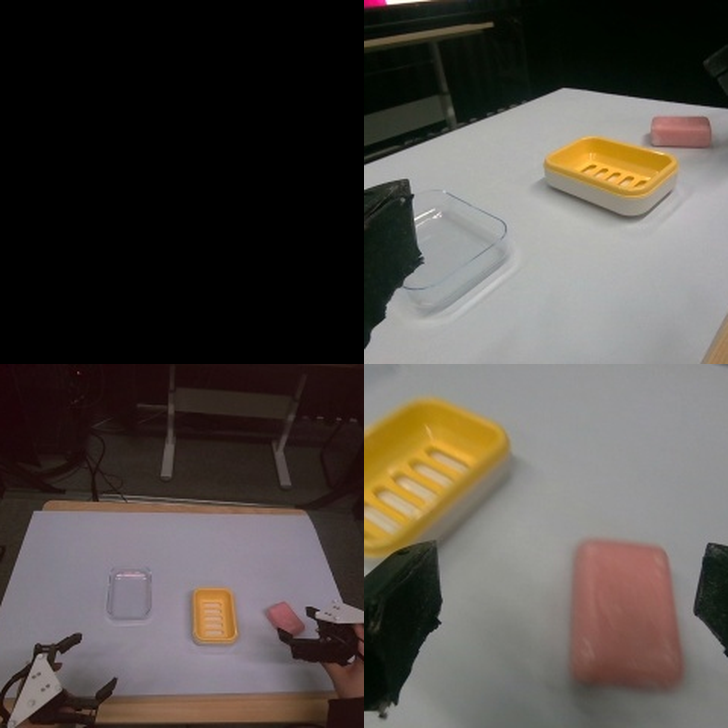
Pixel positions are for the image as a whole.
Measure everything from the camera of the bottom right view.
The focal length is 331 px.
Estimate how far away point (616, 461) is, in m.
0.272
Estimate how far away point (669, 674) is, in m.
0.149
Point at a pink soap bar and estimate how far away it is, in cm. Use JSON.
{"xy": [627, 610], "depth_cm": 16.3}
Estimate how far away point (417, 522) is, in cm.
18.5
